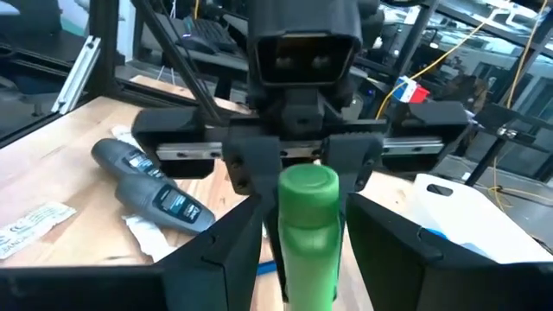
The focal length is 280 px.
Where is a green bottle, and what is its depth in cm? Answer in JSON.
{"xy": [309, 237], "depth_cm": 10.0}
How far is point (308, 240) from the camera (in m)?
0.100
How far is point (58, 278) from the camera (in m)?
0.034
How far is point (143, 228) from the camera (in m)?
0.300
